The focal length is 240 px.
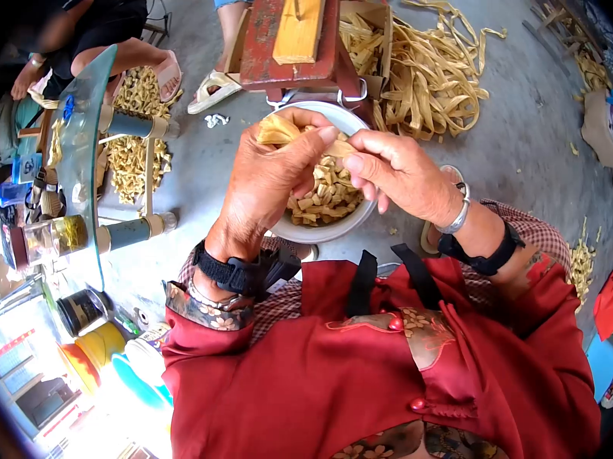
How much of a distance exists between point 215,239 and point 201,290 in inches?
2.26

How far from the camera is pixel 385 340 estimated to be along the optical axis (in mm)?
186

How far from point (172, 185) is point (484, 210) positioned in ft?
2.90

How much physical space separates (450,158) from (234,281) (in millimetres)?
653

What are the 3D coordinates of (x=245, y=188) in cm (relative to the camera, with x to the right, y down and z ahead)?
(-4.7, -3.1, 17.5)

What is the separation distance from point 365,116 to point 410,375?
0.46 m

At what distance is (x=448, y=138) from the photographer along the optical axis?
558 mm

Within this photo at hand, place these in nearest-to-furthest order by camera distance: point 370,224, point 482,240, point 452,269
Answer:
point 482,240 < point 452,269 < point 370,224

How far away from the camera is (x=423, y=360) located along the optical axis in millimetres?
151

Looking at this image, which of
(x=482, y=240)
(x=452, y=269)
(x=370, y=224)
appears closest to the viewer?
(x=482, y=240)

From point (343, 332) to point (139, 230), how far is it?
26.62 inches

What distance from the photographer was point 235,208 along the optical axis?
182 mm

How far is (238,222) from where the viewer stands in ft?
0.61

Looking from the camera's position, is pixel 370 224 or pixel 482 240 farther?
pixel 370 224

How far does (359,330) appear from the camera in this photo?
0.640 feet

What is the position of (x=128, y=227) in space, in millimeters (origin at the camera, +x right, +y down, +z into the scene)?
(-529, -4, 554)

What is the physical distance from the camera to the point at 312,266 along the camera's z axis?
406 mm

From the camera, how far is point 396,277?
0.33 metres

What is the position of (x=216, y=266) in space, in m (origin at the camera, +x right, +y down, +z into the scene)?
(-0.081, 0.033, 0.199)

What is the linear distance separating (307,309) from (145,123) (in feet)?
2.31

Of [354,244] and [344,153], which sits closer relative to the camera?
[344,153]

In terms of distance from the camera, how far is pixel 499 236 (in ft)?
0.57
